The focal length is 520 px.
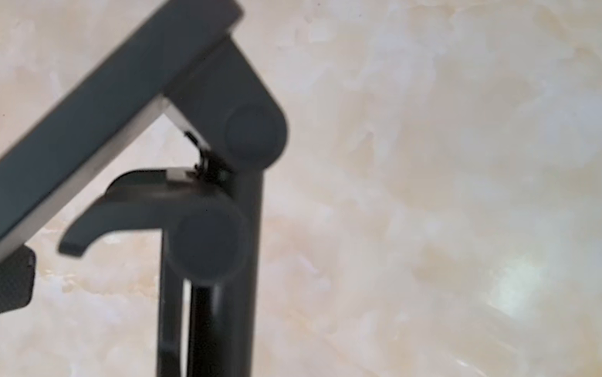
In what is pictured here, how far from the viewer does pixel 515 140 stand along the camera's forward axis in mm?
243

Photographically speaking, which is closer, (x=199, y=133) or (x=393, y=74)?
(x=199, y=133)

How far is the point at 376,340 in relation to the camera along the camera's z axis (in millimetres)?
226

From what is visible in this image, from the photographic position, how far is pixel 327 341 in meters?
0.227

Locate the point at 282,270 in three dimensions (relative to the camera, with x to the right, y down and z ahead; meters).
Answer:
(-0.011, 0.034, 0.236)

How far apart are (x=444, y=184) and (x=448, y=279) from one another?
3.7 cm

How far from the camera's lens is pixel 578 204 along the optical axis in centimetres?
23.5

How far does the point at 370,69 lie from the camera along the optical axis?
10.15 inches

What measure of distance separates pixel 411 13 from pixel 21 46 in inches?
8.53

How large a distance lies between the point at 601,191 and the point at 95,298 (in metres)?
0.218

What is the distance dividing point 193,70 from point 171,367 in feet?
0.162

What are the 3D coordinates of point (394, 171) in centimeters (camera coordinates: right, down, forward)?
(3.7, -0.7, 24.4)

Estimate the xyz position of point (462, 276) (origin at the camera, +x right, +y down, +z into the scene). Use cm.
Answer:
(6.1, 3.3, 23.0)

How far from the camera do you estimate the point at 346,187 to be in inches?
9.60

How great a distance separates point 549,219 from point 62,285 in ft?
0.710

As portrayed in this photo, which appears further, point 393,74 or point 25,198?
point 393,74

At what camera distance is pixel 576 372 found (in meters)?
0.219

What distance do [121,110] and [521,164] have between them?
0.206 meters

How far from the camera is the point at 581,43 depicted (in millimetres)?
252

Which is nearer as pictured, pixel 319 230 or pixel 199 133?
pixel 199 133

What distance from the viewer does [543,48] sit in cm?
25.3
